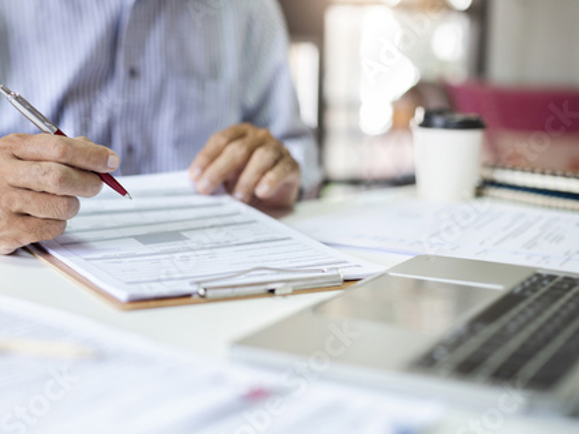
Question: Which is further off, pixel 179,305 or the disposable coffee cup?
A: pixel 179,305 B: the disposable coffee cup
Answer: B: the disposable coffee cup

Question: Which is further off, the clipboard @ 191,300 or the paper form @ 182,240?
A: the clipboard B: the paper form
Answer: B: the paper form

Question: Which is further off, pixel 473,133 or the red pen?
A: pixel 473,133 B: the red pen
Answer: A: pixel 473,133

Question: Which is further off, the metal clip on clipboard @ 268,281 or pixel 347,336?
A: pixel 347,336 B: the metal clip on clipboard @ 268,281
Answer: B: the metal clip on clipboard @ 268,281

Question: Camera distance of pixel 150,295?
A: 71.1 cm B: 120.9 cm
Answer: A: 71.1 cm

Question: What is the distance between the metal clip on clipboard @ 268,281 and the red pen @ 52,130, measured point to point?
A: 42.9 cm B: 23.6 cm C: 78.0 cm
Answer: B: 23.6 cm

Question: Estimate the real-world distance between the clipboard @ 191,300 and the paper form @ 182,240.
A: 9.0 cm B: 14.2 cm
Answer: B: 14.2 cm

